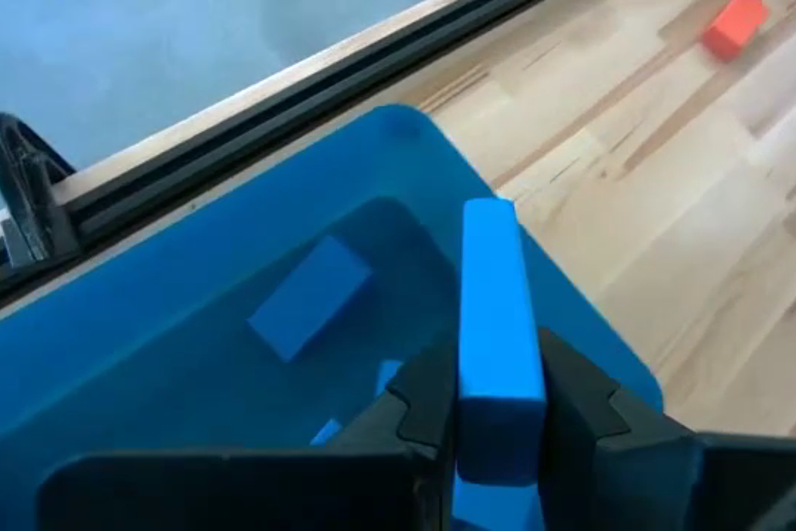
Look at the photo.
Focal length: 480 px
For someone facing the lens head-on, which arm, right or left, could reach the red-orange block at (736, 25) without crossing their body?
A) left B) right
A
To slide the black rail at (267, 103) away from the centre of the photo, which side of it should you push on, right or left?
A) right B) left
A
In a camera frame with z pointing forward, is the z-offset from the blue bar block at (494, 317) to the black rail at (267, 103) negative or positive?
A) negative B) positive
B
To make 'the blue bar block at (494, 317) is ___ the camera than the red-orange block at (736, 25)' false, which would you put in the blank, farther from or closer to?
A) farther from B) closer to
A
If this photo were rotated 90 degrees counterclockwise, would the red-orange block at (736, 25) be above or below the black rail at (267, 103)?
A) below B) above
B
